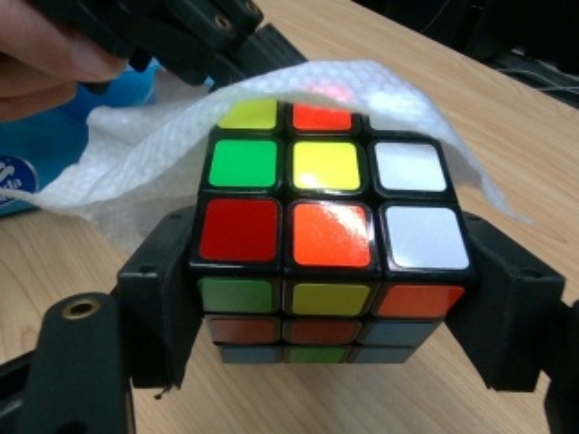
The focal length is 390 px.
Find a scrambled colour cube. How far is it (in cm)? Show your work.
Pixel: (332, 225)
Edges: (194, 231), (464, 231)
Span in pixels = 464 − 194 = 270 px
Actual span ≈ 4.8 cm
Depth = focal length × actual span / span in pixels = 390 × 4.8 / 270 = 6.9 cm
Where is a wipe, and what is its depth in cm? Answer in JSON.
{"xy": [151, 154], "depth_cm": 10.0}
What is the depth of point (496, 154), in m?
0.32
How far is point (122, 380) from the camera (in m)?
0.04
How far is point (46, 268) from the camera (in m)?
0.21
